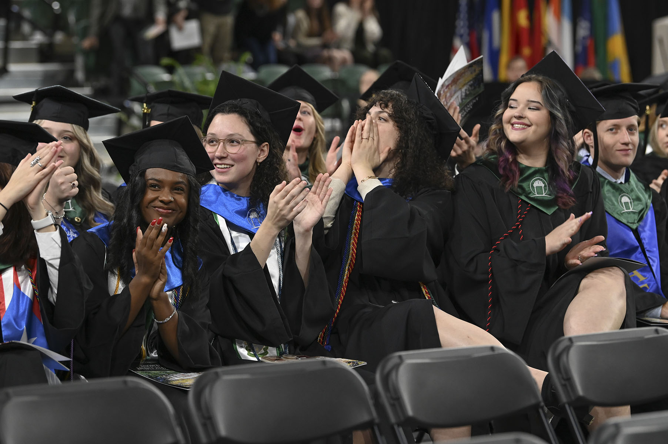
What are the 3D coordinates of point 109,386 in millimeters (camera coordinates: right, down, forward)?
(-582, 425, 3961)

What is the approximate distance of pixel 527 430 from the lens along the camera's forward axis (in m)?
6.50

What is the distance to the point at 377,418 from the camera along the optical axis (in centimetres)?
440

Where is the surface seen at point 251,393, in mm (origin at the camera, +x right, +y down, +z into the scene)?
(-222, 462, 4125)

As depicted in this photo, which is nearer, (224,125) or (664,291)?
(224,125)

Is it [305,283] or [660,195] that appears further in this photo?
[660,195]

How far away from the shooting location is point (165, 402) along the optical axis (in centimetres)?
401

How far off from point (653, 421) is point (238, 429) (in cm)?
106

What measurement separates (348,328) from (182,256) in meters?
0.98

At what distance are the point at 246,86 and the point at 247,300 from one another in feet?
4.73

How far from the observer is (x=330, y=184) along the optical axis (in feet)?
24.0

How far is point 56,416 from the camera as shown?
148 inches

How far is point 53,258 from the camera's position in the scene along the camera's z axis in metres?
5.39

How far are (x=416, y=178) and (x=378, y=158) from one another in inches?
11.2

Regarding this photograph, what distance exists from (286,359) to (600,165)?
3248 mm

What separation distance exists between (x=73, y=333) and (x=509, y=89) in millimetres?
3317

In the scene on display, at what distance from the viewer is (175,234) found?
20.9 ft

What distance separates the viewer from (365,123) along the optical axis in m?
7.36

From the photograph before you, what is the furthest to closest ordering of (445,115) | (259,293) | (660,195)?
1. (660,195)
2. (445,115)
3. (259,293)

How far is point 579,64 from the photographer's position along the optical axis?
24109 millimetres

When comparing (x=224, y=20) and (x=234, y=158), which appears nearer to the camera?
(x=234, y=158)

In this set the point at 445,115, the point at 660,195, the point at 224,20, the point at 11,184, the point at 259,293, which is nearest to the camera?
the point at 11,184

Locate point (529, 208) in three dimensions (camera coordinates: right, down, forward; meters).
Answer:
(0.97, -0.07, 7.59)
